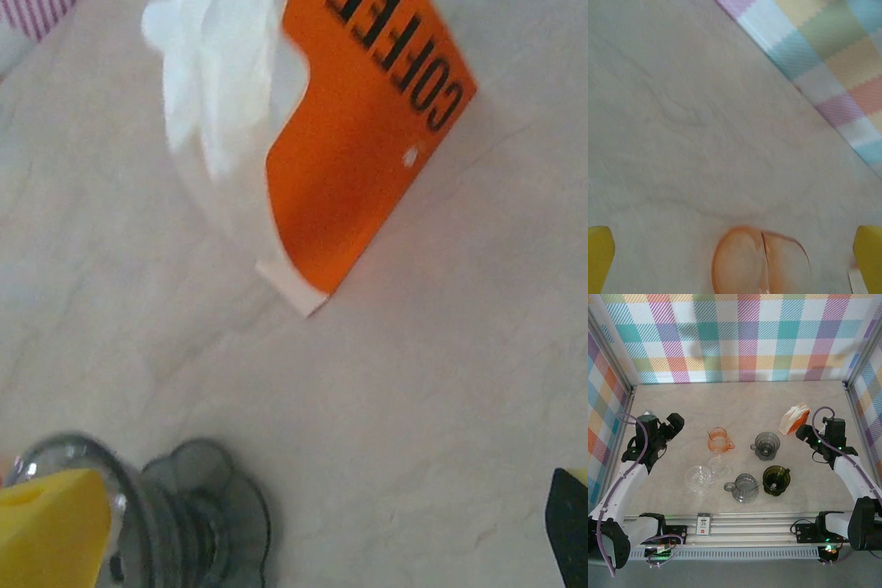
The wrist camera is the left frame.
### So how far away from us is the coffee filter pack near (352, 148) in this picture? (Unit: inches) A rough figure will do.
8 inches

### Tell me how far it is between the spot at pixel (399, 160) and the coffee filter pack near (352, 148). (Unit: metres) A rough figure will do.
0.03 metres

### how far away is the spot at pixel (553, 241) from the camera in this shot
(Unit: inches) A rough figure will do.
8 inches

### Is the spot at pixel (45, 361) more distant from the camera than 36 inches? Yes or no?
no

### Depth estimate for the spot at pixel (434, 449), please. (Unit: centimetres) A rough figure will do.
21 centimetres

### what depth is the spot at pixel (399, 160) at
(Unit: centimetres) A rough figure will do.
22 centimetres

